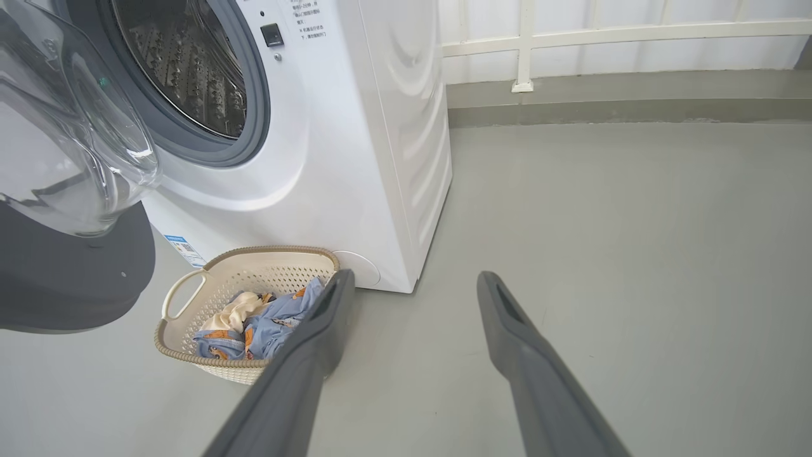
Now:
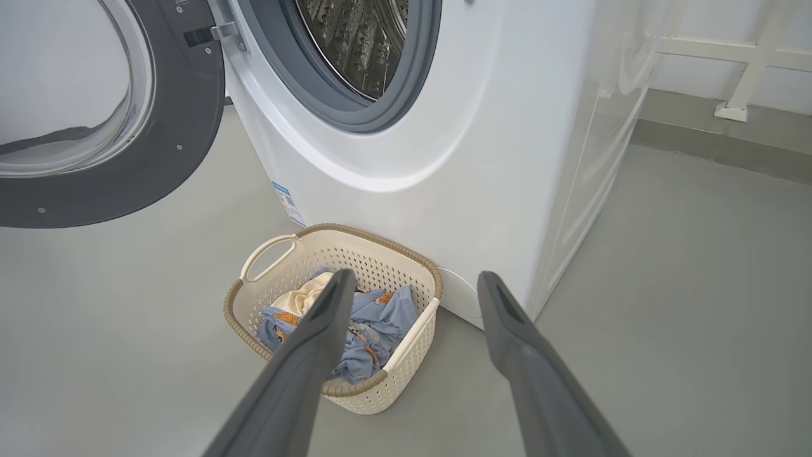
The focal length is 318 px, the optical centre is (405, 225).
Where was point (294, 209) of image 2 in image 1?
[194, 255]
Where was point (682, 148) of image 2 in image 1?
[498, 121]
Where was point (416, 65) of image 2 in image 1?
[259, 106]
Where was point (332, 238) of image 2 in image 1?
[238, 263]
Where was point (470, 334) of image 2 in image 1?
[376, 298]
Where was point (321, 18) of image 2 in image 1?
[171, 82]
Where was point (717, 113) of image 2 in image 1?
[513, 89]
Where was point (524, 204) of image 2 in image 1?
[362, 180]
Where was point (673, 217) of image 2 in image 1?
[500, 170]
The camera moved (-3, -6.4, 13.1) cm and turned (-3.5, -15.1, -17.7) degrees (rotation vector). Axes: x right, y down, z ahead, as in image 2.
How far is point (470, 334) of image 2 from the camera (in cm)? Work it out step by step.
Same point in image 1: (376, 298)
Lens distortion: small
Without the rotation = (376, 298) rotated by (3.5, 15.1, 17.7) degrees = (441, 279)
Shift in y = 279 - 334 = -55 px
Pixels from centre = 279 - 225 = 54 px
Depth = (focal length × move down - pixels from centre × move ahead) / shift = (318 × (-6.4) - 54 × 13.1) / (-55) = (-2035.2 - 707.4) / (-55) = -2742.6 / (-55) = 49.9 cm
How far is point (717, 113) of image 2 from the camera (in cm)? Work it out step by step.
Same point in image 1: (513, 89)
Lens distortion: too large to triangulate
Depth by eye ≈ 77.4 cm
